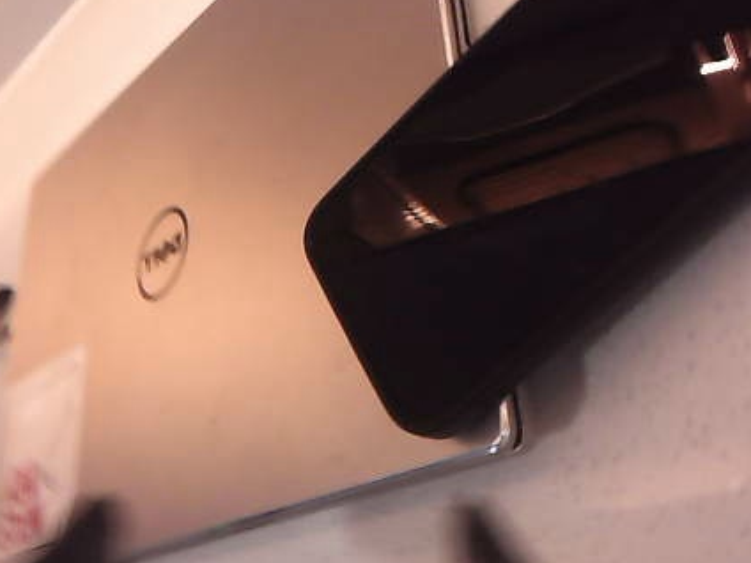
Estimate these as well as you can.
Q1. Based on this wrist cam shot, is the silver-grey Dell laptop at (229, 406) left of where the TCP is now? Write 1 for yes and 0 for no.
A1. 1

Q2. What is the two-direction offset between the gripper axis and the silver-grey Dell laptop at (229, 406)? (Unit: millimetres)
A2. The gripper should go 40 mm left and 113 mm down.

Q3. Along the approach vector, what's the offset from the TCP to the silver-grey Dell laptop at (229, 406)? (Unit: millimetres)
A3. About 132 mm along the axis.

